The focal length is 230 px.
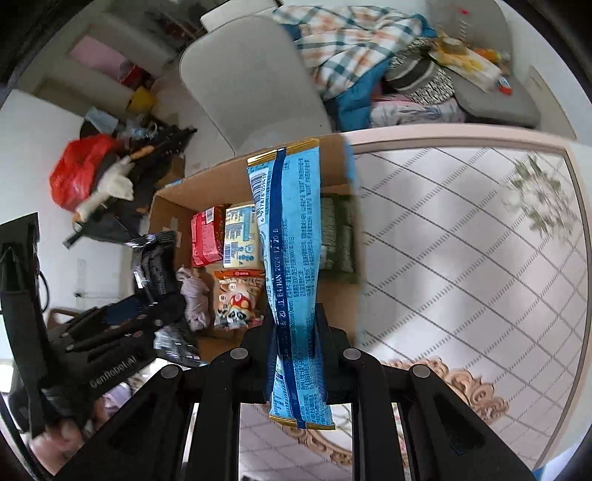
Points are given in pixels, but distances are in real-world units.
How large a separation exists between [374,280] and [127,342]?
26.6 centimetres

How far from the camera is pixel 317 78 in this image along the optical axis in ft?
1.837

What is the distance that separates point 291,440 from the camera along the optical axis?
0.278 metres

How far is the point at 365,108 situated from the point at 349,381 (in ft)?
2.670

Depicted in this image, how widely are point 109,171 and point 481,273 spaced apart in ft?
5.657

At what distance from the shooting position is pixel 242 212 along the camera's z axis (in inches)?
12.27

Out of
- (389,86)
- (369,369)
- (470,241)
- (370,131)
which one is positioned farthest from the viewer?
(389,86)

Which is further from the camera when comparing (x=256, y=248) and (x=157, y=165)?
(x=157, y=165)

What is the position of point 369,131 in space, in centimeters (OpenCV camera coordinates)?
(11.4, -18.2, 30.0)

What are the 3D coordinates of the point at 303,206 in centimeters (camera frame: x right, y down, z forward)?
(0.4, -2.0, 10.2)

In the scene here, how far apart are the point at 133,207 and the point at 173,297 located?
1675 millimetres

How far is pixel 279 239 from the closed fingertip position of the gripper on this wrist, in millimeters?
50

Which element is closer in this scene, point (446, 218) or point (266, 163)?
point (266, 163)

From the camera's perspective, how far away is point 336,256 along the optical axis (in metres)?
0.241

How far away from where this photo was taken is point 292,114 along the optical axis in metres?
0.646

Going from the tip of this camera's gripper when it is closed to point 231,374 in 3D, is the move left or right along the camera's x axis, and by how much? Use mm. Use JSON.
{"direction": "left", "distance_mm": 22}

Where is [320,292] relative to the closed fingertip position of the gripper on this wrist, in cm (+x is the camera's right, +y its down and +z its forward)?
(3.3, 1.8, 16.3)

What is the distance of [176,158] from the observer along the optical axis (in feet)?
4.856

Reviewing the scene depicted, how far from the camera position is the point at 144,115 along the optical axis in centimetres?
135.6

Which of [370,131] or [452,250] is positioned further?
[370,131]

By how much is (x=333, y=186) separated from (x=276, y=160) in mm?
209

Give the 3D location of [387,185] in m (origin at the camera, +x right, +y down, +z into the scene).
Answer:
(0.127, -0.089, 0.284)

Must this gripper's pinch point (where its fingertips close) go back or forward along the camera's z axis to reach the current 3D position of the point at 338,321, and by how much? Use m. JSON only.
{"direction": "forward", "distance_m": 0.147}

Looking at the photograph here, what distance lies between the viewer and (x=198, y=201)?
362mm

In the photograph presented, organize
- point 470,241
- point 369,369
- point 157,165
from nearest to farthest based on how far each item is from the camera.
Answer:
point 369,369 → point 470,241 → point 157,165

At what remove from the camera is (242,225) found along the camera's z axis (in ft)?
1.010

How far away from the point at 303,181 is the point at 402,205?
0.219m
